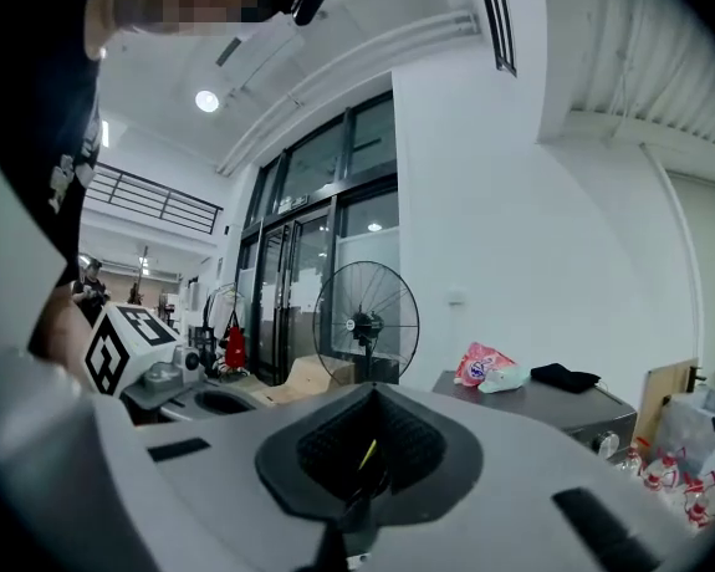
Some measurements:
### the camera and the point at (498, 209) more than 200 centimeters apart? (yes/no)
no

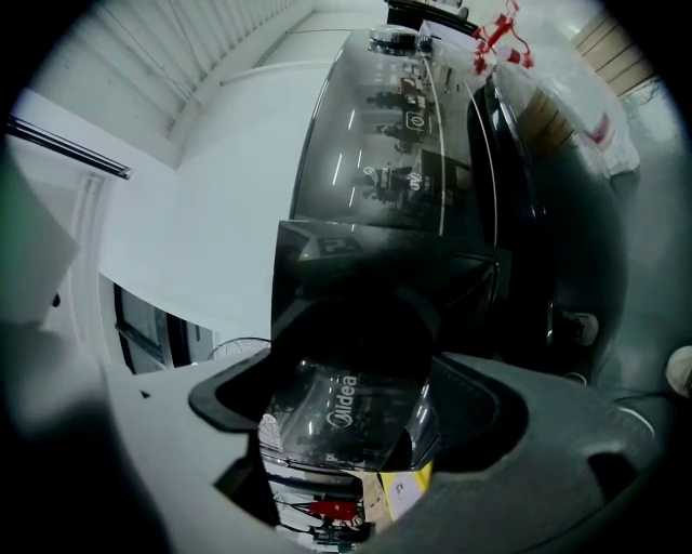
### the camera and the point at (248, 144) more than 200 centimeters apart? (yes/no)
no

